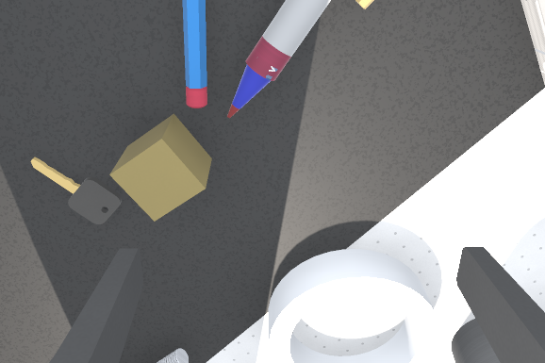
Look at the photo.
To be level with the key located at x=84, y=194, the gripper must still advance eleven centimetres.
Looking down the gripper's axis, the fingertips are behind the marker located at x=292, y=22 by nine centimetres.
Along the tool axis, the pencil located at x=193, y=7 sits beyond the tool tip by ten centimetres.
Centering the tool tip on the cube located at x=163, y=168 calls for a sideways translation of six centimetres left.
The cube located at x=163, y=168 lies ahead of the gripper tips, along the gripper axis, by eight centimetres.
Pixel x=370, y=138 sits twelve centimetres from the gripper's fingertips.
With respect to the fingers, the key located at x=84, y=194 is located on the left.
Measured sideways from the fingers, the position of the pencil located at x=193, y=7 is four centimetres left.
